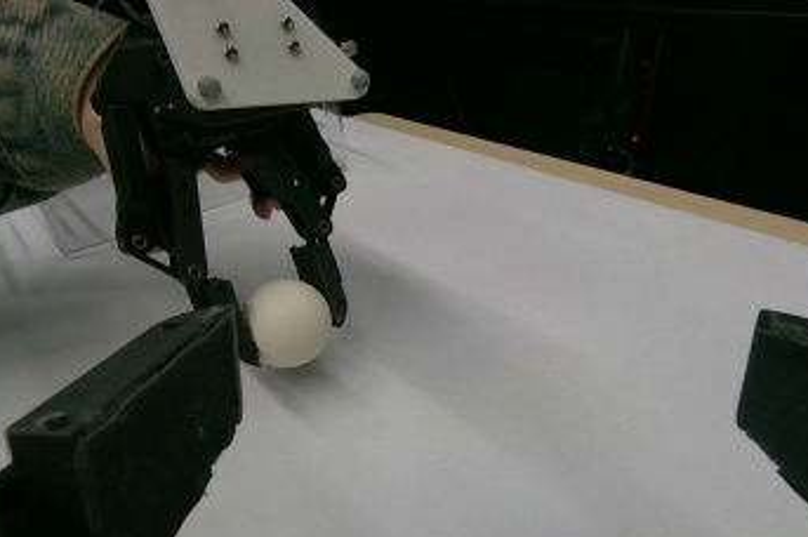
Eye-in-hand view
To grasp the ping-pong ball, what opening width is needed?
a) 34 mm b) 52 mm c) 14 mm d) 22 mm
a
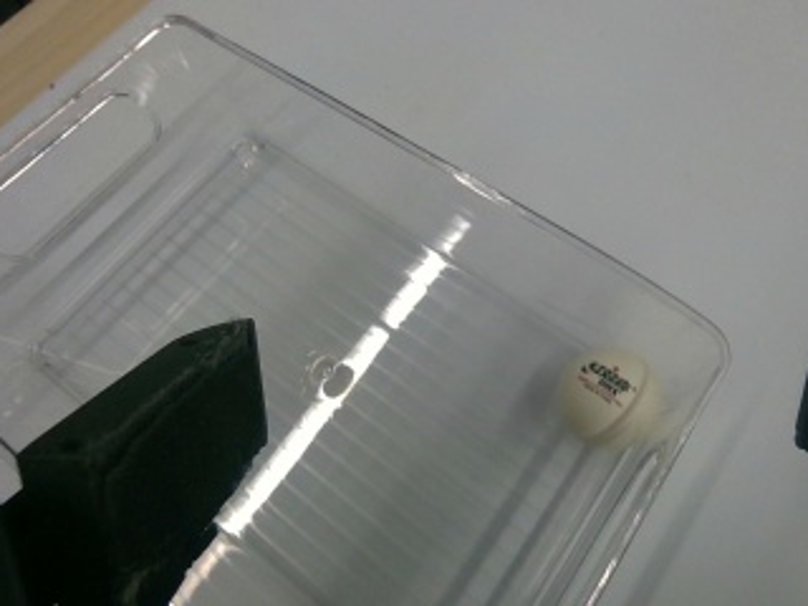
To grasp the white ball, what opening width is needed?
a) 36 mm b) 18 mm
a
